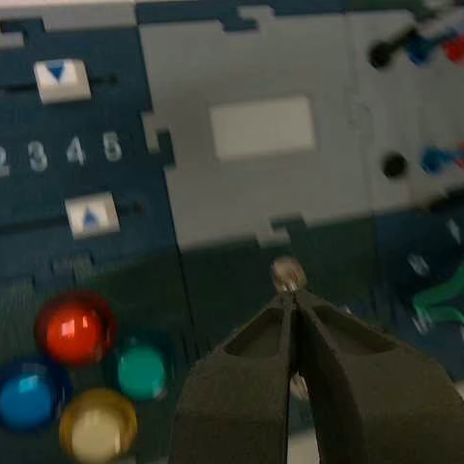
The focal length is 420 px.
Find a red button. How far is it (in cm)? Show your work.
Pixel: (75, 328)
Opposite edges: (71, 293), (78, 364)
Span in the image = √((78 − 71)² + (364 − 293)²) = 71 px
Real span ≈ 3.0 cm
Distance from the camera = focal length × real span ÷ span in the image = 420 × 3.0 ÷ 71 = 17.7 cm
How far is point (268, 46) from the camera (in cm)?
19.5
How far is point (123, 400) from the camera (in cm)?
18.7
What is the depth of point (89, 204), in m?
0.17
